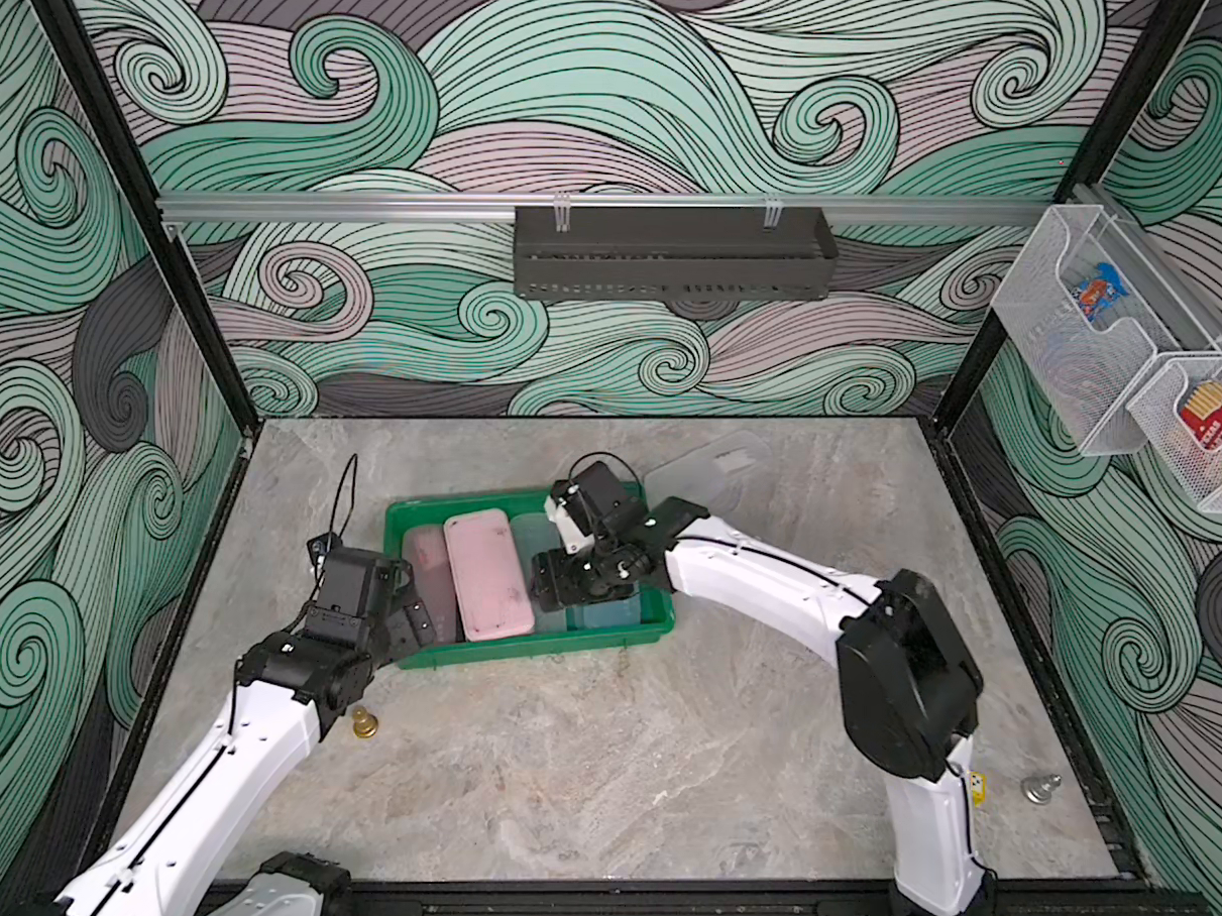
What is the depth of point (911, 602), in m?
0.53
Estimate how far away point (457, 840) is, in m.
0.82
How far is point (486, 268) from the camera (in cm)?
106.8
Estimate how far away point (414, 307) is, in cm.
111.9
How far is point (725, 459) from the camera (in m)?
1.16
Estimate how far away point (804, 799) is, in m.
0.84
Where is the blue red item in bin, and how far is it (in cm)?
(1094, 296), 85.6 cm
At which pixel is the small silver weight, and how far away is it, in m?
(1035, 789), 0.831 m
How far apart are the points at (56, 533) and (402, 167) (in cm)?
59.7
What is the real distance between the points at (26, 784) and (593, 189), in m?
0.95
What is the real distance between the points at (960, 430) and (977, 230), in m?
0.36
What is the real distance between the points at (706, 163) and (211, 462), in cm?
86.8
